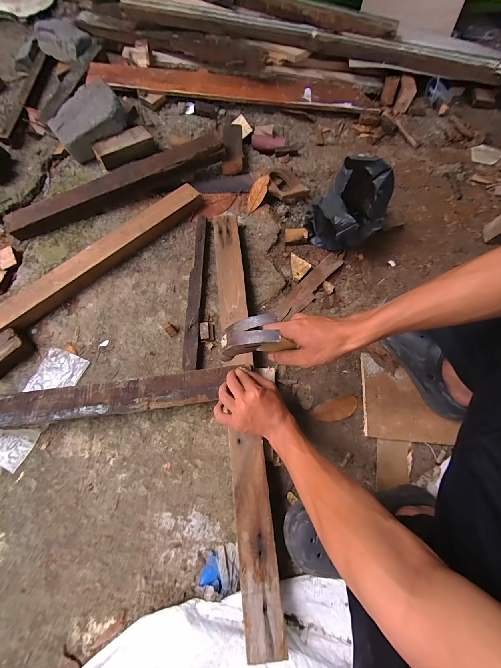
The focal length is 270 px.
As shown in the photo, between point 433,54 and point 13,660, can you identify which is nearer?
point 13,660

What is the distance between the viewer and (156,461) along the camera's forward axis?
51.1cm

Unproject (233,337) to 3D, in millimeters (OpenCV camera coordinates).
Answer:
(-22, 4, 330)

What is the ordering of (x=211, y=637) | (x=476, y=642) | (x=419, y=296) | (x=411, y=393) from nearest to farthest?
(x=476, y=642)
(x=419, y=296)
(x=211, y=637)
(x=411, y=393)

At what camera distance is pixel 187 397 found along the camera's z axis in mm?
488

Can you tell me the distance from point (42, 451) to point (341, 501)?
1.821ft

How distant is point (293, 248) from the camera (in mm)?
702

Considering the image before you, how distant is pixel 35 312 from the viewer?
578mm

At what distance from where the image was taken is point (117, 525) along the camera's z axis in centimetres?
47.7

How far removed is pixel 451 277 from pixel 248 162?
663 millimetres

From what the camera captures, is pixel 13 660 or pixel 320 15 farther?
pixel 320 15

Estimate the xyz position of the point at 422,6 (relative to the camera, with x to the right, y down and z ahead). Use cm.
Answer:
(58.1, -110.7, 89.8)

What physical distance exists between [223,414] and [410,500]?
1.139 feet

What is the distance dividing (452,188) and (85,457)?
1136mm

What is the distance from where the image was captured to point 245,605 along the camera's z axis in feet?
1.296

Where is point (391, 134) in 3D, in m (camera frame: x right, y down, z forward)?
(0.429, -0.606, 0.808)

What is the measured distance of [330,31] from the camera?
80.3cm

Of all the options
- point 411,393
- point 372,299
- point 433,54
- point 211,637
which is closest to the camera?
point 211,637

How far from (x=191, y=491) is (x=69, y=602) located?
25.0cm

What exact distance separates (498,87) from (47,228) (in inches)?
54.76

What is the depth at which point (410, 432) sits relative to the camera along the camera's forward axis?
529 mm

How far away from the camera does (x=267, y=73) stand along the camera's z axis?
2.650 ft

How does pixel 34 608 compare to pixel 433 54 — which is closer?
pixel 34 608
